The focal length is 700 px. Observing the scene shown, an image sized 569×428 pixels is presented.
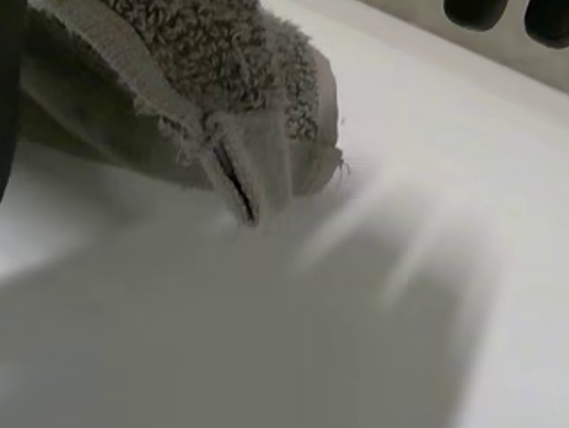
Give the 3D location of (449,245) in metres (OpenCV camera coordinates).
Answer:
(0.083, 0.016, 0.354)

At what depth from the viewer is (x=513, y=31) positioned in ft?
1.973

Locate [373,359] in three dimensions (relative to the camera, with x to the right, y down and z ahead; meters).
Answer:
(0.036, 0.058, 0.286)

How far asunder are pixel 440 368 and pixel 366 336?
1.30 inches

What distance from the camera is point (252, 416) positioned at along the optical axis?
25.3 cm

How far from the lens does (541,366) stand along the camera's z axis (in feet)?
1.004

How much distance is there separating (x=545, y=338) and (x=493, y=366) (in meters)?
0.037

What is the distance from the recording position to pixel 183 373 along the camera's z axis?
25.8 centimetres

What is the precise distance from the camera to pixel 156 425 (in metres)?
0.240

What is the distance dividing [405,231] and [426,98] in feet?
0.480

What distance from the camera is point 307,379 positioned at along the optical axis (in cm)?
27.1

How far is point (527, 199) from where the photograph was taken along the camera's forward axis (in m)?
0.406

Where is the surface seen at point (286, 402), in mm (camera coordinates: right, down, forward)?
(1, 68, 261)

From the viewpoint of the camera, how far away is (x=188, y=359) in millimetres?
263

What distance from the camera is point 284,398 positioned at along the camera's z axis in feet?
0.858

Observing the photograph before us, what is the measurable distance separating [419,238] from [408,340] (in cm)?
6.9
